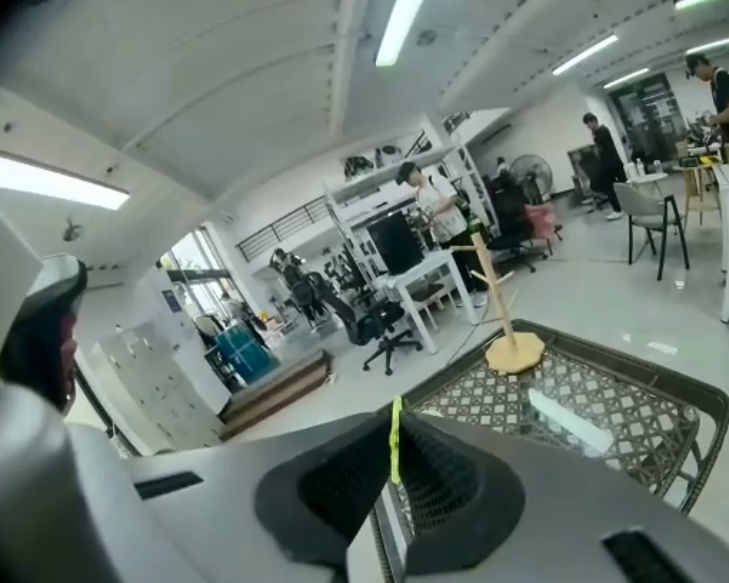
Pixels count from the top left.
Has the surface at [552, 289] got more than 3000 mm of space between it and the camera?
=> no
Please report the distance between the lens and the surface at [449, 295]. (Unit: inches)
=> 84.1 in
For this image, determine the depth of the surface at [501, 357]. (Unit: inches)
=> 19.3 in
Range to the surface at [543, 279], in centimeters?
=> 181.3 cm
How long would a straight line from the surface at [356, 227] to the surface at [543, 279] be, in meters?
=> 2.183 m
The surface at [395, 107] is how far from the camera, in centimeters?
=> 273.0 cm
